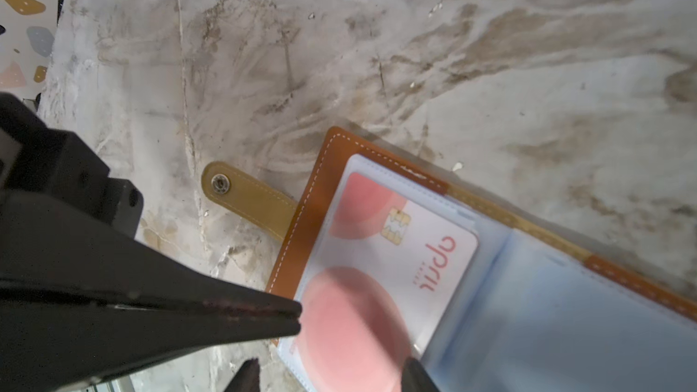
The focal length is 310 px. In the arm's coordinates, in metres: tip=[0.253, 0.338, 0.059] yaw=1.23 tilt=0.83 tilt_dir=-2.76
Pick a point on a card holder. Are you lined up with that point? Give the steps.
Card holder: pixel (305, 220)
Where the gripper would land if lowered straight down: (370, 349)
Error right in the picture ≈ -0.034 m
Error up in the picture ≈ 0.046 m
Picture right, in the arm's axes = (cos(yaw), sin(yaw)) = (cos(1.23), sin(1.23)) = (0.334, 0.942)
Picture up, in the arm's axes = (-sin(yaw), cos(yaw)) = (-0.942, 0.334)
Move = error right × picture right + error up × picture up = -0.034 × (0.334, 0.942) + 0.046 × (-0.942, 0.334) = (-0.055, -0.017) m
Goal = tip + move = (0.253, 0.338) + (-0.055, -0.017) = (0.198, 0.321) m
Length of the move = √((-0.055)² + (-0.017)²) = 0.058 m
Lined up (within 0.02 m)? 0.058 ≥ 0.02, so no
